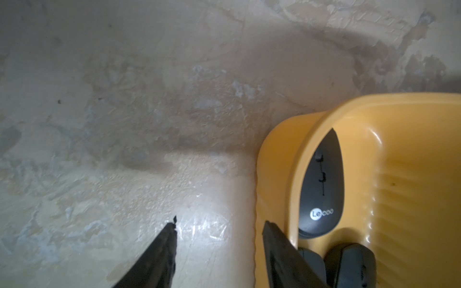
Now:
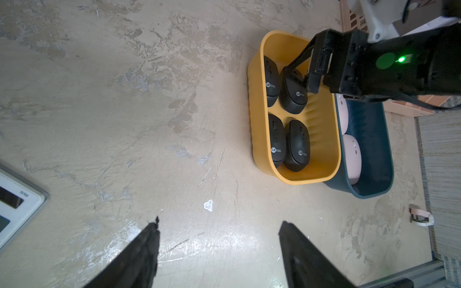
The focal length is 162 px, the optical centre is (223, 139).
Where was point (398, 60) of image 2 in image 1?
moved
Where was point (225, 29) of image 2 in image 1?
[233, 71]
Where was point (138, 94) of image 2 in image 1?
[35, 275]
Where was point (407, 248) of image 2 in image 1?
out of view
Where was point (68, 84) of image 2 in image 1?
out of view
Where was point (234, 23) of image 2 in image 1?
[258, 46]
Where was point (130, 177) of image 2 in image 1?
out of view
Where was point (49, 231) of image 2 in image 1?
out of view
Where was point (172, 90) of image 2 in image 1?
[110, 248]
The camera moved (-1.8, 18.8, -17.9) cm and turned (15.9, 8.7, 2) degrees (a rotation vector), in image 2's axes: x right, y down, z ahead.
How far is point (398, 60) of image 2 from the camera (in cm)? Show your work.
Same point in image 1: it moved, so can't triangulate
Depth by eye ≈ 16.2 cm
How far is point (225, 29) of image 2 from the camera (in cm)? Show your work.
Same point in image 1: (233, 71)
Lens distortion: small, but non-square pixels can throw off triangulation
Depth by eye ≈ 31.4 cm
